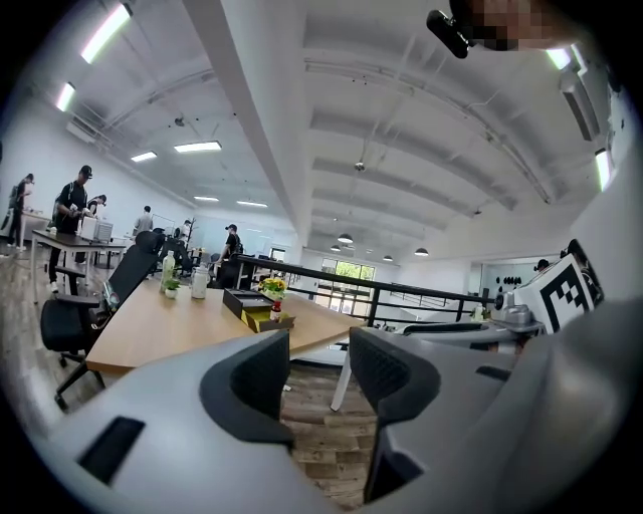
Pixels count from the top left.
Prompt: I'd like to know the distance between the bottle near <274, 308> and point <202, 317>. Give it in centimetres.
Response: 31.4 cm.

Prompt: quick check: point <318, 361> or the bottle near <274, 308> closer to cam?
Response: The bottle near <274, 308>.

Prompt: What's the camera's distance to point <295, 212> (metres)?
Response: 3.362 m.

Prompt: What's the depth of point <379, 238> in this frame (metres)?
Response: 6.216 m.

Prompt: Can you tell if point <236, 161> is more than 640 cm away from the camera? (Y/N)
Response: N.

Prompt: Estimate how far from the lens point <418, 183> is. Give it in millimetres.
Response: 3396 mm.

